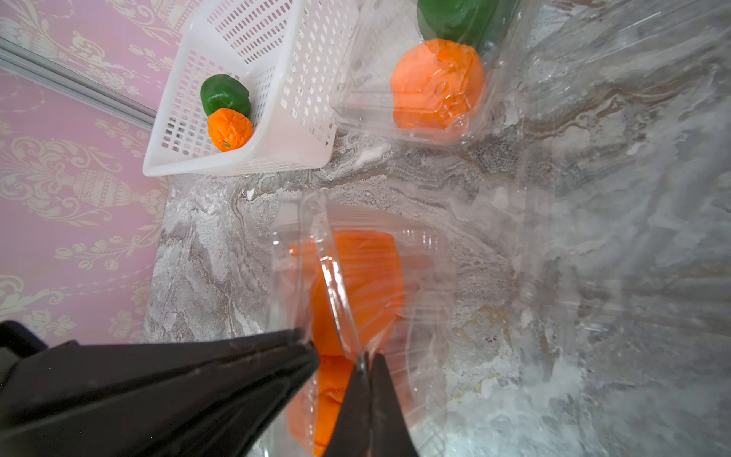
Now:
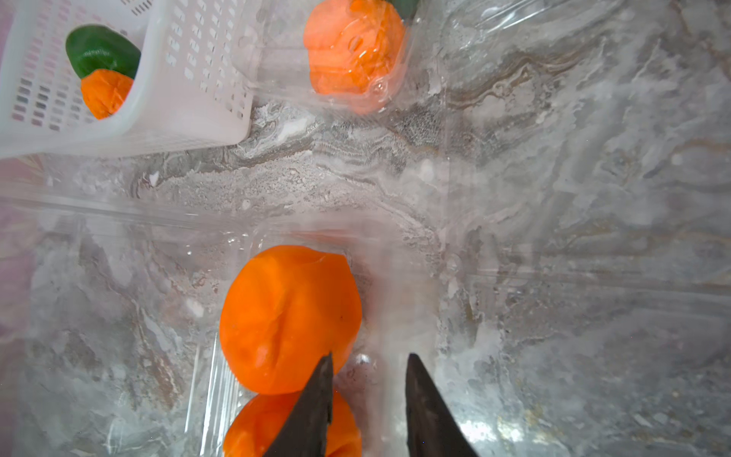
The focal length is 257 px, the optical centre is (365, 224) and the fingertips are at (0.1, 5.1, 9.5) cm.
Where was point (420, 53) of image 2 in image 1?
[497, 87]
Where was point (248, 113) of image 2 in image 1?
[332, 142]
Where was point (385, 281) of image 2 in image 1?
[452, 303]
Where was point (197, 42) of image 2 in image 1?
[301, 88]
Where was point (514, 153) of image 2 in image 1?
[601, 184]
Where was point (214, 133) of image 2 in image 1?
[305, 159]
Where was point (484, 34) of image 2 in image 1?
[566, 67]
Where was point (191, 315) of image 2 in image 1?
[272, 313]
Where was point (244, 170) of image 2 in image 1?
[325, 190]
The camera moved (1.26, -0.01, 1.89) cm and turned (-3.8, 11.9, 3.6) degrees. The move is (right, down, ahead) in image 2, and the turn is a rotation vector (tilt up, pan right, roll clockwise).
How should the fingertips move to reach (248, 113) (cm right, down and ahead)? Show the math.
Same point in image 1: (332, 142)
Lens distortion: small
Corrected for the turn = (332, 142) rotated by (3.8, -11.9, -3.6) degrees = (268, 122)
Shift in x = 268 - 248 = 20 px
Pixels from centre = 268 - 365 = -97 px
Depth = (focal length * move right - pixels from centre * move ahead) / shift = (257 * 1.26 - (-97) * 1.89) / 20 = (323.82 - (-183.33)) / 20 = 507.15 / 20 = 25.4 cm
Right of the camera ~ -11.6 cm
Down from the camera ~ -10.2 cm
From the fingertips = (right, down, depth) - fingertips = (-11.6, -10.2, 25.4) - (0.1, 5.1, 9.5) = (-11.7, -15.3, 15.9) cm
Would closing now pinch that exact spot? no
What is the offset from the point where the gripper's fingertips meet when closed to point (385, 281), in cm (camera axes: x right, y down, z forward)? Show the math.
Same point in image 1: (452, 303)
Lens distortion: small
Corrected for the turn = (452, 303) rotated by (3.8, -11.9, -3.6) degrees = (399, 278)
Shift in x = 399 - 385 = 14 px
Pixels from centre = 399 - 365 = 34 px
Depth = (focal length * move right - pixels from centre * move ahead) / shift = (257 * 1.26 - 34 * 1.89) / 14 = (323.82 - 64.26) / 14 = 259.56 / 14 = 18.5 cm
Right of the camera ~ 1.4 cm
Down from the camera ~ 3.9 cm
From the fingertips = (right, down, depth) - fingertips = (1.4, 3.9, 18.5) - (0.1, 5.1, 9.5) = (1.3, -1.2, 9.0) cm
Would closing now pinch that exact spot? no
